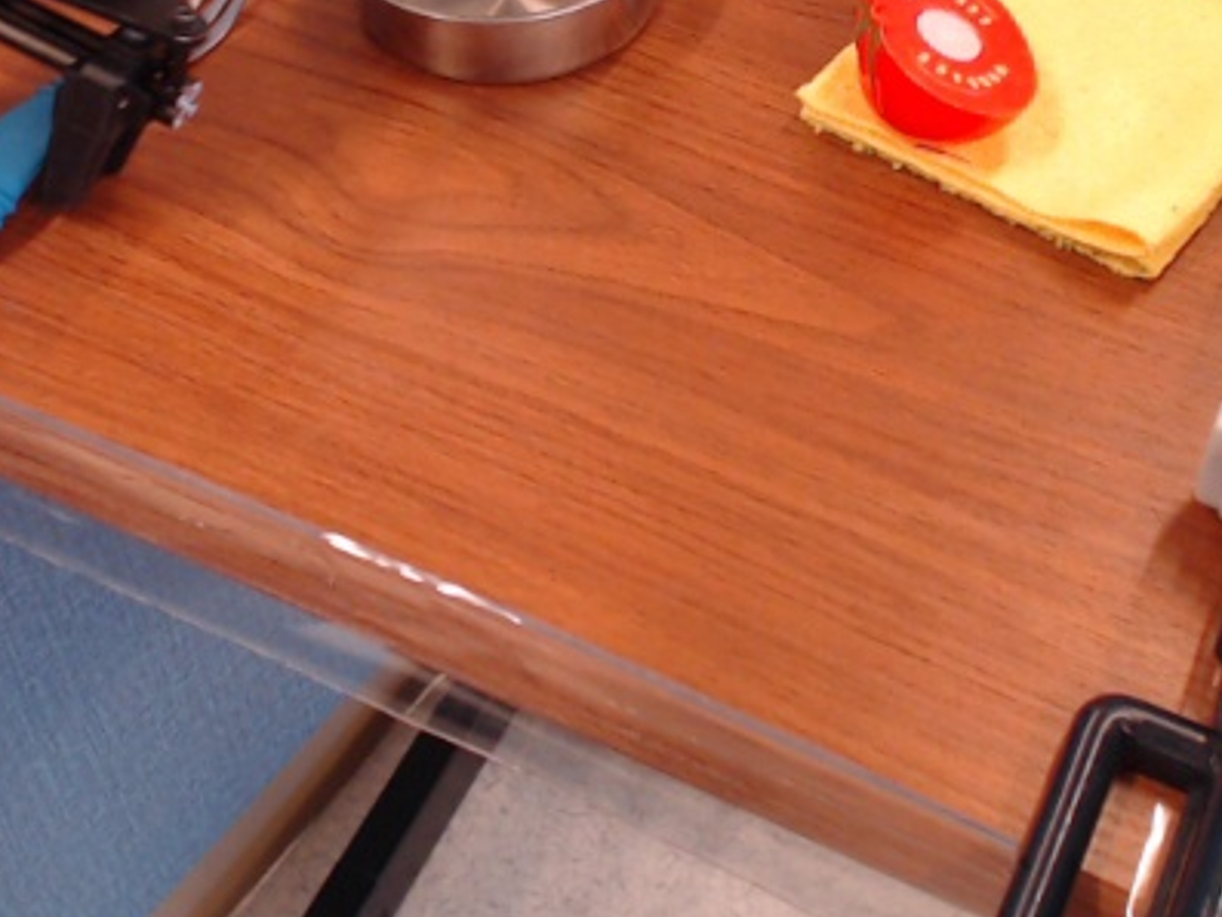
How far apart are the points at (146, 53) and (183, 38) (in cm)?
1.5
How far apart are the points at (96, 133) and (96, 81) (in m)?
0.01
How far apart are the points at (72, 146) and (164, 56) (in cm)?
3.5
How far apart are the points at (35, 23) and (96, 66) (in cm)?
2.5
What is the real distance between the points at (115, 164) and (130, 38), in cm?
5.0
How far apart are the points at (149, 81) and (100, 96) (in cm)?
1.3
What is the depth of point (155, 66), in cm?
46.7
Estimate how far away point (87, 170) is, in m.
0.47
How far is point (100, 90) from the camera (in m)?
0.46
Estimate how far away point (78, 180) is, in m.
0.47
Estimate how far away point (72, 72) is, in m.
0.46
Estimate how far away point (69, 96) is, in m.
0.46
